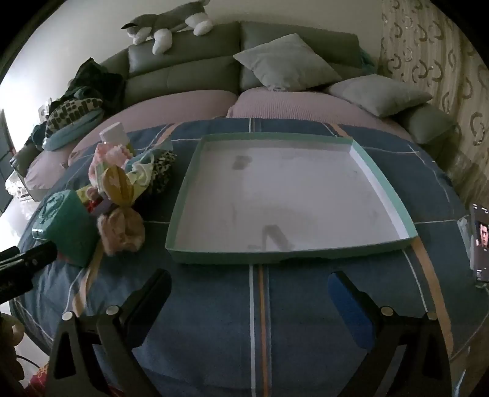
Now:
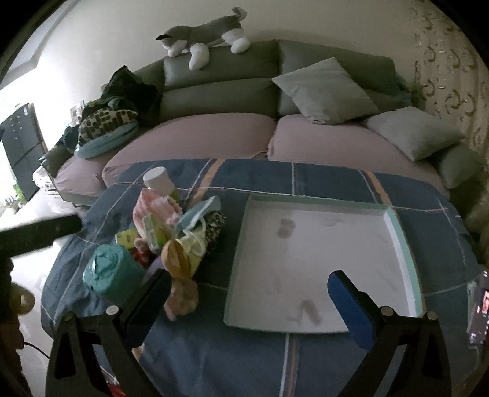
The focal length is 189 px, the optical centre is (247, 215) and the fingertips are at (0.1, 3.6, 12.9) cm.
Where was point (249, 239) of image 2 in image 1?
[200, 173]
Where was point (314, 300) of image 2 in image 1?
[280, 225]
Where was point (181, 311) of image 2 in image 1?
[121, 244]
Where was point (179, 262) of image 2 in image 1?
[120, 185]
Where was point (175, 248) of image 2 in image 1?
[117, 170]
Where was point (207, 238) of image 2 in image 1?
[155, 172]
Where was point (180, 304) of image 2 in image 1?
[120, 236]
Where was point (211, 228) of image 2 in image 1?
[159, 161]
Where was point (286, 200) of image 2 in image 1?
[240, 138]
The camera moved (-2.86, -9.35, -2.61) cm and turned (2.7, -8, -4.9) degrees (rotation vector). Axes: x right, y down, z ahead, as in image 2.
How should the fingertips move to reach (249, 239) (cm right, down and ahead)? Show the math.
Same point in image 1: (200, 173)
Lens distortion: small
With the camera's turn undone = (200, 173) rotated by (-2.7, 8, 4.9) degrees = (231, 180)
Shift in y = 180 - 239 = -59 px
Pixels from centre = 180 - 215 = -35 px
Depth = (focal length * move down - pixels from centre * move ahead) / shift = (189 * (-9.35) - (-35) * (-2.61)) / (-59) = (-1767.15 - 91.35) / (-59) = -1858.5 / (-59) = 31.5 cm
Right of the camera = (x - centre x) * depth / focal length = (249 - 247) * 31.5 / 189 = 0.3 cm
Down from the camera = (y - centre y) * depth / focal length = (239 - 215) * 31.5 / 189 = 4.0 cm
Offset = (right, down, depth) - fingertips = (0.3, 4.0, 31.5) - (0.1, 3.6, 12.9) = (0.2, 0.4, 18.6) cm
Between the fingers? no
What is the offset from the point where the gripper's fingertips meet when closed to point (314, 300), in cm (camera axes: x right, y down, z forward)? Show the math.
Same point in image 1: (280, 225)
Lens distortion: too large to triangulate
Depth ≈ 23.3 cm
Right of the camera ≈ 9.4 cm
Down from the camera ≈ 11.9 cm
Offset = (right, down, depth) - fingertips = (9.4, 11.9, 23.3) - (0.1, 3.6, 12.9) = (9.3, 8.3, 10.4) cm
Between the fingers? no
